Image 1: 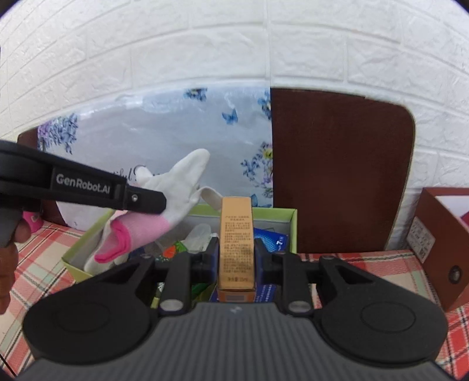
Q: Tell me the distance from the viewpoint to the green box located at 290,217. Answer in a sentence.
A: The green box located at 290,217 sits 28.0 cm from the camera.
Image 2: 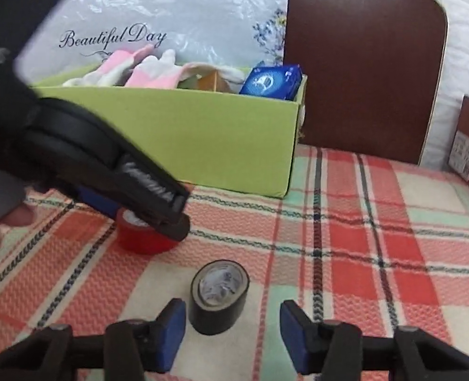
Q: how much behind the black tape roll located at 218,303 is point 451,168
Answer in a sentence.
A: In this image, point 451,168 is behind the black tape roll located at 218,303 by roughly 28.3 cm.
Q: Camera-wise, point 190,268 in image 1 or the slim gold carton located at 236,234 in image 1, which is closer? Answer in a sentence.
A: Of point 190,268 in image 1 and the slim gold carton located at 236,234 in image 1, the lower depth value goes to point 190,268 in image 1.
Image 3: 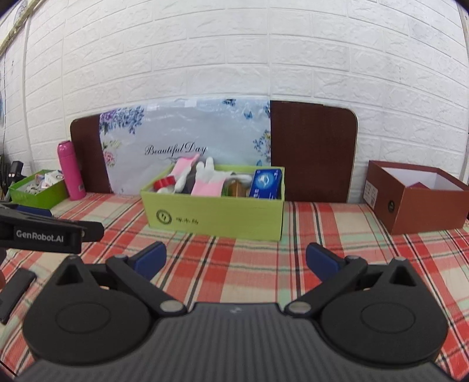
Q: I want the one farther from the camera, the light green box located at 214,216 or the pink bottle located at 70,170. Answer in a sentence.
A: Looking at the light green box located at 214,216 and the pink bottle located at 70,170, the one further back is the pink bottle.
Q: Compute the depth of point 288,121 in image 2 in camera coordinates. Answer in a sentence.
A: In camera coordinates, point 288,121 in image 2 has a depth of 27.9 cm.
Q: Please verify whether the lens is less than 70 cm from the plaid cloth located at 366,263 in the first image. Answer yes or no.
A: yes
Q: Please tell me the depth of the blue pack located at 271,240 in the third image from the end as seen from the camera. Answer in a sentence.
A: The depth of the blue pack located at 271,240 in the third image from the end is 24.2 cm.
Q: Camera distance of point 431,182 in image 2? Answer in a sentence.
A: Seen from the camera, point 431,182 in image 2 lies at a depth of 37.1 cm.
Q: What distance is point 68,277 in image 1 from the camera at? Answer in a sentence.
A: The depth of point 68,277 in image 1 is 27.7 cm.
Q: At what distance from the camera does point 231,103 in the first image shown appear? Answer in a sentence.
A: Point 231,103 in the first image shown appears at a camera distance of 25.4 cm.
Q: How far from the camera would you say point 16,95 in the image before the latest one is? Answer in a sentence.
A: The picture puts point 16,95 in the image before the latest one at a depth of 9.9 cm.
